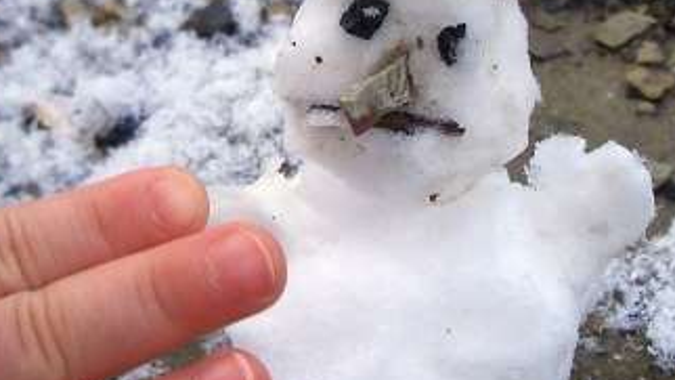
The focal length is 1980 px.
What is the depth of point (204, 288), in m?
0.361
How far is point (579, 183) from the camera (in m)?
0.393
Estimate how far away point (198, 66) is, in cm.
50.7
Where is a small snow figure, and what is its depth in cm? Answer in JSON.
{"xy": [420, 183], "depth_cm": 37.1}
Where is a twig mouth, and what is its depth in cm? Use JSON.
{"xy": [386, 120], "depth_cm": 36.0}
